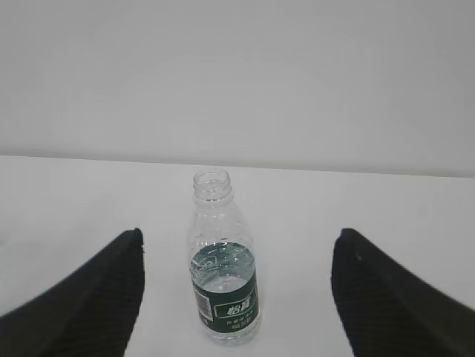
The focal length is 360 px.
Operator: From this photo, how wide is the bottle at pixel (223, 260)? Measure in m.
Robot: 0.055m
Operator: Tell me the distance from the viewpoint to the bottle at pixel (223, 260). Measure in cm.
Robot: 29.8cm
